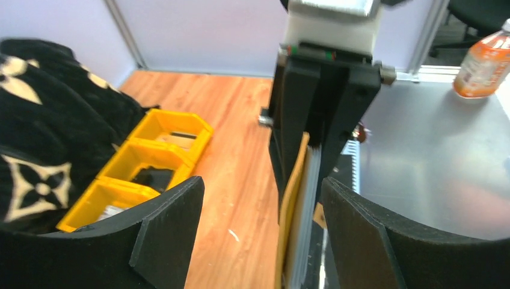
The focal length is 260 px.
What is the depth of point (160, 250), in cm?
9.6
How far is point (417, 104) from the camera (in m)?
0.74
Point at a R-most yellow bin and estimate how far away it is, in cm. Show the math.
Pixel: (179, 129)
Edges: (142, 119), (207, 143)
Apparent size = √((207 - 142)² + (143 - 119)²) = 69 px
Real size ≈ 18.9 cm
Distance from the camera = focal length · real size / apparent size = 260 · 18.9 / 69 = 71.2 cm
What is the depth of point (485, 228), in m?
0.50
